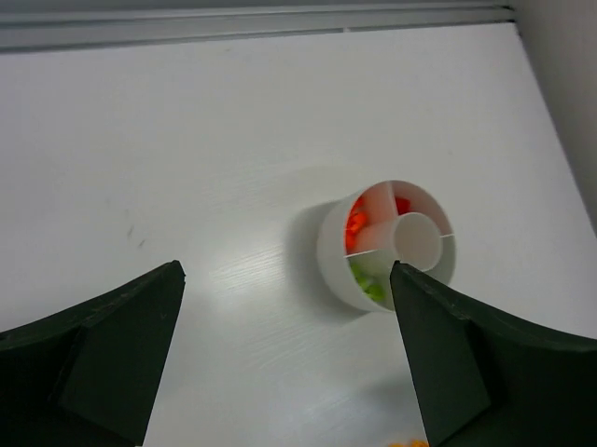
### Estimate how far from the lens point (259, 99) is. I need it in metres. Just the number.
0.468

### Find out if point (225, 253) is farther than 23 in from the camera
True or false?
false

